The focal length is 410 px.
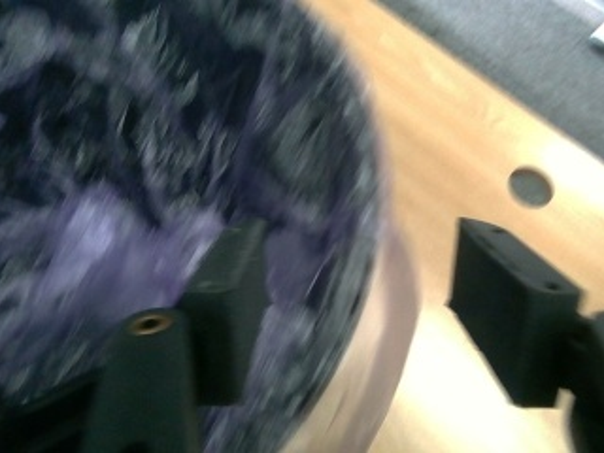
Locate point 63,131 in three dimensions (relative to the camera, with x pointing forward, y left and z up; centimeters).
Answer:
(25.5, 14.4, 5.8)

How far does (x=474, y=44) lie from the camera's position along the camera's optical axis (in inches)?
51.70

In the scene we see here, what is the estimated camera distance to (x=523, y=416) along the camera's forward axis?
35.2 centimetres

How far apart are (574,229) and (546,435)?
8.11 inches

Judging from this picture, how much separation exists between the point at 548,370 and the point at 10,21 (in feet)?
0.879

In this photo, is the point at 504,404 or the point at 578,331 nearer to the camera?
the point at 578,331

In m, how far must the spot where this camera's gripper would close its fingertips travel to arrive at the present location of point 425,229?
0.324

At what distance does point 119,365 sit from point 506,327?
70mm

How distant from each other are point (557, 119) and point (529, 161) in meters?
0.954

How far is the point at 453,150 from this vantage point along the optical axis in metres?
0.450

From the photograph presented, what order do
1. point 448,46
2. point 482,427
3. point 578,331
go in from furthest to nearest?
point 448,46 > point 482,427 > point 578,331

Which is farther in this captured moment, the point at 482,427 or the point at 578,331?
the point at 482,427

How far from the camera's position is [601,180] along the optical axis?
0.436m

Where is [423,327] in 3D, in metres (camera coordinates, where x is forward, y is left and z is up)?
(0.381, -0.115, -0.095)

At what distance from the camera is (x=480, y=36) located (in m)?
1.324

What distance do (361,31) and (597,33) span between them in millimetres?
1247

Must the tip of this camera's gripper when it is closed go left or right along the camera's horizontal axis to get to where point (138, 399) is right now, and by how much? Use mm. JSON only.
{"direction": "left", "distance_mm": 37}

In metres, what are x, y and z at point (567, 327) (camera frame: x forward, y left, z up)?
(0.072, -0.049, -0.019)

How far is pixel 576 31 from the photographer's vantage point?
4.367 feet

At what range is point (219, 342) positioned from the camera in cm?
7.8

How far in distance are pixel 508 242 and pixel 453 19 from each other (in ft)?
4.982

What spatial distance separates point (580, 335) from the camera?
0.233 ft

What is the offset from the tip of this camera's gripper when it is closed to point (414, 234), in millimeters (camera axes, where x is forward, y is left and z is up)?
(302, -100, -2)

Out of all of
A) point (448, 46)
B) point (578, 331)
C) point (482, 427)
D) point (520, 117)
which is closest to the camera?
point (578, 331)

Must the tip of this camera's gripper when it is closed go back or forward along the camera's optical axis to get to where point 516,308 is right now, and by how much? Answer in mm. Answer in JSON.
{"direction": "back", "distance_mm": 36}

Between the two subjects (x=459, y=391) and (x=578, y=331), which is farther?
(x=459, y=391)

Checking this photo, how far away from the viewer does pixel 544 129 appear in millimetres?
460
